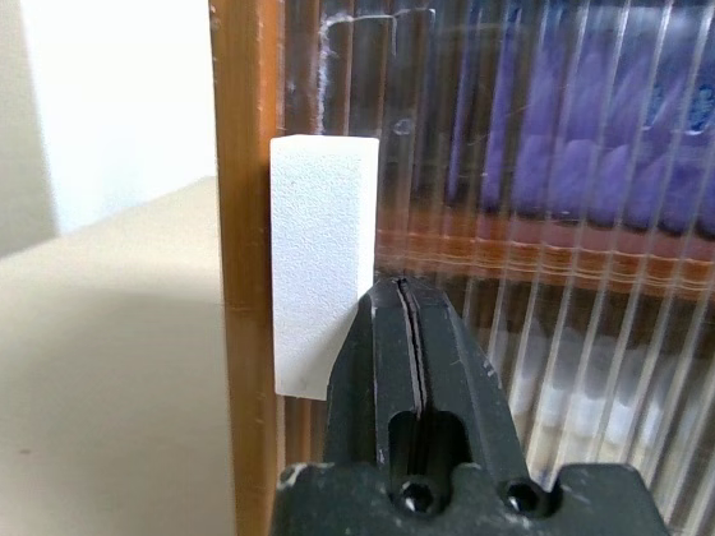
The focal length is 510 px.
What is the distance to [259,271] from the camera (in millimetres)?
117

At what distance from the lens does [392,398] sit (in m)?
0.070

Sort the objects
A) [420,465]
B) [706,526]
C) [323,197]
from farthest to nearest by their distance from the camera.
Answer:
[706,526]
[323,197]
[420,465]

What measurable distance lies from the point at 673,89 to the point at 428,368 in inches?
3.19

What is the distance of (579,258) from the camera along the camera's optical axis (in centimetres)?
11.9

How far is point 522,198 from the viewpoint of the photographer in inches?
4.67

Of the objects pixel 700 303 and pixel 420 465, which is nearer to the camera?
pixel 420 465

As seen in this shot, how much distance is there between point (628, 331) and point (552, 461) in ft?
0.149

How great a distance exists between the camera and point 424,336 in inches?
3.19

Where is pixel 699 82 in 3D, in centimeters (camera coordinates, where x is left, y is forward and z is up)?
(-7.1, 10.0, 3.9)

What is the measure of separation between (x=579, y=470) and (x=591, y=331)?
0.075 m

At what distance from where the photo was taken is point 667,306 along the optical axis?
4.71 inches

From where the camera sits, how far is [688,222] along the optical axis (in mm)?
110

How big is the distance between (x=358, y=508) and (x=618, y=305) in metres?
0.095

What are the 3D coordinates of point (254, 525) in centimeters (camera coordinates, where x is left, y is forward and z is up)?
(2.9, 14.0, -7.3)

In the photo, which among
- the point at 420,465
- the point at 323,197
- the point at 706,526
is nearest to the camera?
the point at 420,465

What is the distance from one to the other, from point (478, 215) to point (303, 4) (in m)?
0.063

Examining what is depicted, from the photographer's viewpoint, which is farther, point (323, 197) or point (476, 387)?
point (323, 197)

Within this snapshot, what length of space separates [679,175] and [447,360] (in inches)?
2.93

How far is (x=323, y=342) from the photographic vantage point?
0.105 meters

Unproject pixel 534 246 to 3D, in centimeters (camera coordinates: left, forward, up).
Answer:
(-4.3, 12.1, 0.5)

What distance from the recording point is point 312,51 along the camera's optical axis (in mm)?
113

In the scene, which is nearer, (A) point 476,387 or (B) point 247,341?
(A) point 476,387
